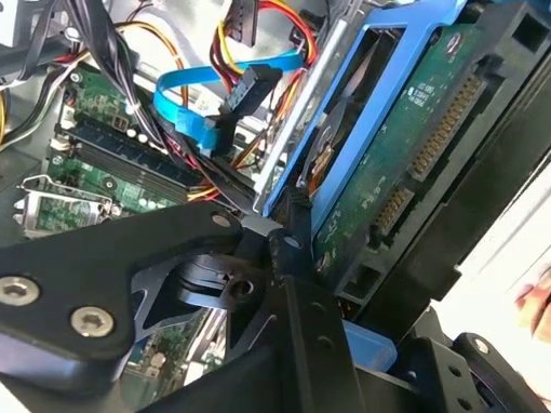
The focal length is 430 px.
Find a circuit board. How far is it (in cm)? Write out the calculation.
Location: (387, 157)
Endpoints: (322, 270), (466, 25)
Span in the image = √((466 − 322)² + (270 − 25)²) = 284 px
Physical span ≈ 6.9 cm
Depth = focal length × physical span ÷ span in the image = 430 × 6.9 ÷ 284 = 10.4 cm
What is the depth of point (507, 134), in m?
0.09
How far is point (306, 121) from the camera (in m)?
0.20
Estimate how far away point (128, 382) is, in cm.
41.7
